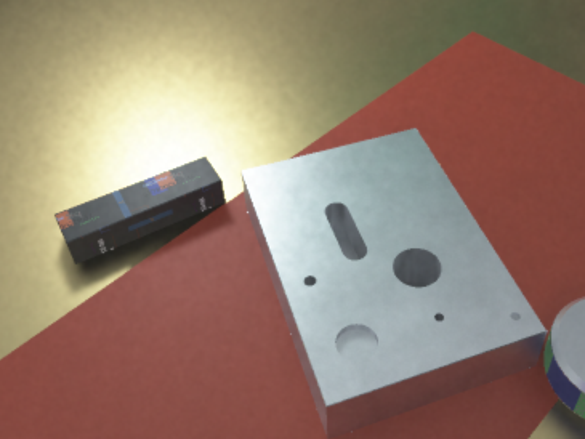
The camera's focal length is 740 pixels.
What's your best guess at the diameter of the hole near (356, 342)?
1 inch
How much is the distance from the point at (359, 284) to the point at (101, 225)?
8 inches
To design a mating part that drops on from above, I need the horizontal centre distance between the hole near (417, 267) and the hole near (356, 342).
3 inches
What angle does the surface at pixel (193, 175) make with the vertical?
90°
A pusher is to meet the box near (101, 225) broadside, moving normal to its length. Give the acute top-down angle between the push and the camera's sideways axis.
65°
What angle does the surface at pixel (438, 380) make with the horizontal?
90°
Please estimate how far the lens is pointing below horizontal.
48°
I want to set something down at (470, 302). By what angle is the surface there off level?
0°
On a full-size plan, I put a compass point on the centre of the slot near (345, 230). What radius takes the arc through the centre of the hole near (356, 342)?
4 inches
